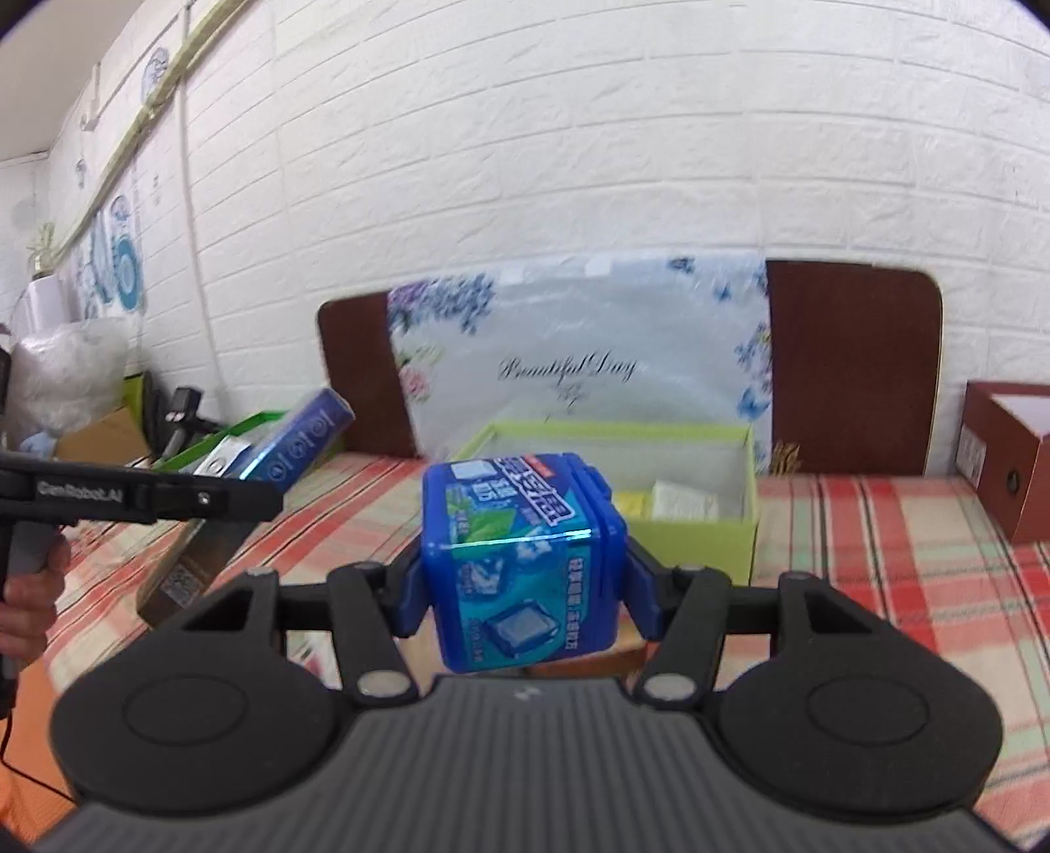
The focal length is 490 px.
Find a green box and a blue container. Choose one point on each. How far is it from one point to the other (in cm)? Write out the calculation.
Green box: pixel (713, 457), depth ≈ 45.1 cm
Blue container: pixel (523, 537), depth ≈ 11.1 cm
Gap across the image ≈ 18.3 cm
Depth gap = 45.1 - 11.1 = 34.0 cm
Distance = sqrt(gap across the image^2 + depth gap^2) = sqrt(18.3^2 + 34.0^2) = 38.6 cm
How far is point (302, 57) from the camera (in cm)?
56.4
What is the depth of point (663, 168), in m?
0.466
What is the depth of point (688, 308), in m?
0.493
